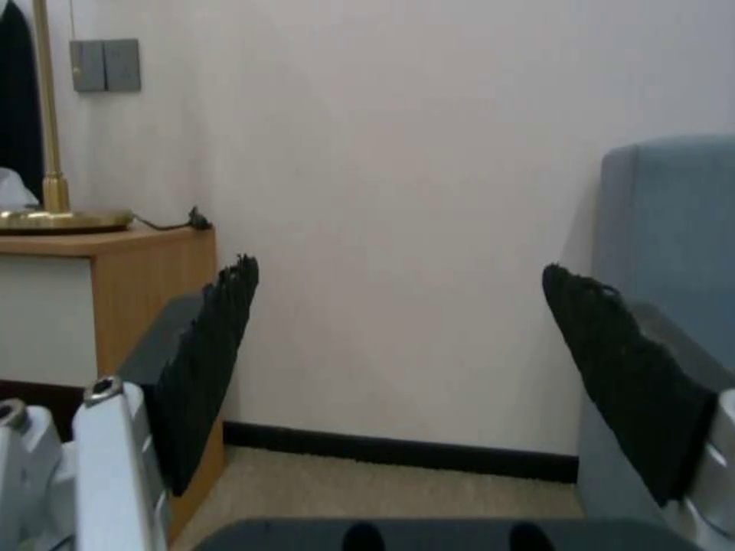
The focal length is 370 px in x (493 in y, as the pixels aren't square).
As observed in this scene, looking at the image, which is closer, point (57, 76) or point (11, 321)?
point (11, 321)

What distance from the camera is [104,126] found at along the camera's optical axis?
3.007 ft

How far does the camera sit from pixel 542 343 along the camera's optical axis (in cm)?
84.3

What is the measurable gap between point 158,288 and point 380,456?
0.57m

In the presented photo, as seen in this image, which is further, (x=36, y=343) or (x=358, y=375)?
(x=358, y=375)

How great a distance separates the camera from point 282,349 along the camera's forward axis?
0.92 m

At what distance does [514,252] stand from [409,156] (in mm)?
286

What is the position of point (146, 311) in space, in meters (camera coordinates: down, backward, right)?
(0.043, -0.620, -0.373)

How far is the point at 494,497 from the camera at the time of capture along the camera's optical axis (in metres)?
0.83

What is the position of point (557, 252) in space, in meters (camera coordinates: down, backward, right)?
(-0.040, -0.817, 0.416)

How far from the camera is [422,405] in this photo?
89.3 centimetres

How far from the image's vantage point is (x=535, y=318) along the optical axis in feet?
2.75

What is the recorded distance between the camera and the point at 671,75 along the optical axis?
75.1 cm

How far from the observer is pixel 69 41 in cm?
90.5

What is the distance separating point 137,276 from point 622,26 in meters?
0.98

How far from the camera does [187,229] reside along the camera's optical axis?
2.382ft

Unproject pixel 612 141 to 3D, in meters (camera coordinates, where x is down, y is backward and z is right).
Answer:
(-0.215, -0.778, 0.512)

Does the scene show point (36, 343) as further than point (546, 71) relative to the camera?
No

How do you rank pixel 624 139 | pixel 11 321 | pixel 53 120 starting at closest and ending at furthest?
pixel 11 321, pixel 53 120, pixel 624 139

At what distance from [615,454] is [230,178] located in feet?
2.94

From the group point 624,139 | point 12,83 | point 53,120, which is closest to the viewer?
point 53,120

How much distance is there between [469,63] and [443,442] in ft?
2.15

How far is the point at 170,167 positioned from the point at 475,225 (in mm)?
738
